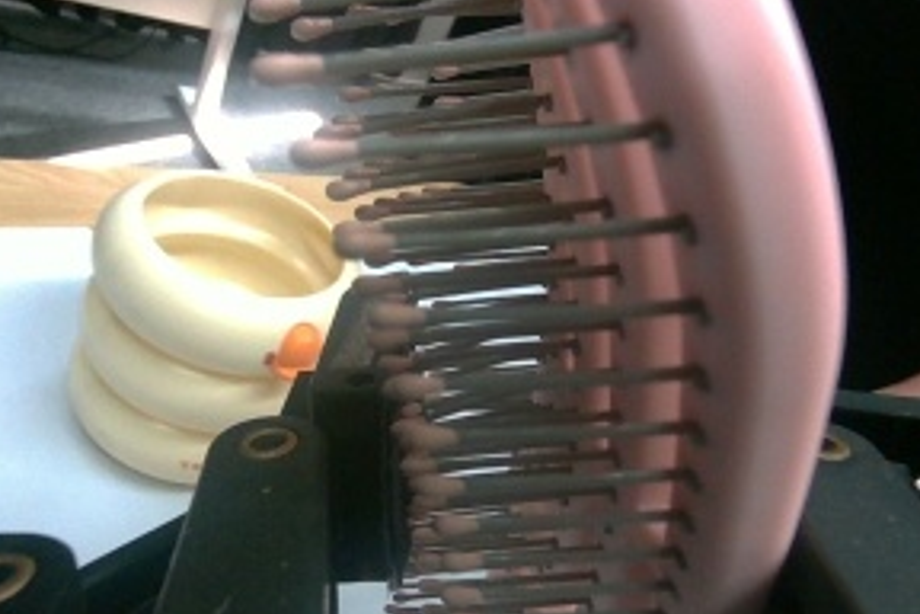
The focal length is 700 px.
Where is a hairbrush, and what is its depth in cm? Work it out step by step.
Location: (605, 286)
Opposite edges: (369, 337), (837, 218)
Size in the image = sqrt((837 - 369)**2 + (337 - 218)**2) = 483 px
Physical size ~ 4.5 cm
Distance = focal length * physical size / size in the image = 700 * 4.5 / 483 = 6.5 cm
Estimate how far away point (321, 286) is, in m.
0.29
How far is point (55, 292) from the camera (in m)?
0.34
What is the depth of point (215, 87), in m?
1.81
